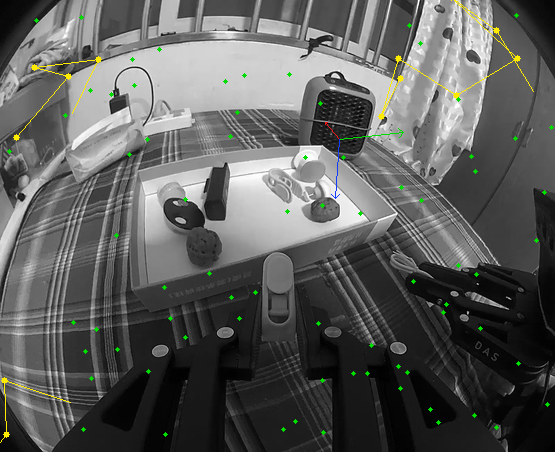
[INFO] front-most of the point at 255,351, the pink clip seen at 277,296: the point at 255,351
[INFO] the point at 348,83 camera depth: 24.9 centimetres
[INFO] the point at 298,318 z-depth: 9.4 centimetres
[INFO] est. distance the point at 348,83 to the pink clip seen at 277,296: 31.5 centimetres
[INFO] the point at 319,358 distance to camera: 6.8 centimetres
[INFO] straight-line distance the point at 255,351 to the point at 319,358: 2.4 centimetres
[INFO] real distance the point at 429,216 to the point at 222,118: 45.1 centimetres
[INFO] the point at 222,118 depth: 41.5 centimetres
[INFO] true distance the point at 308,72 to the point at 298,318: 63.1 centimetres
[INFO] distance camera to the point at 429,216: 27.3 centimetres
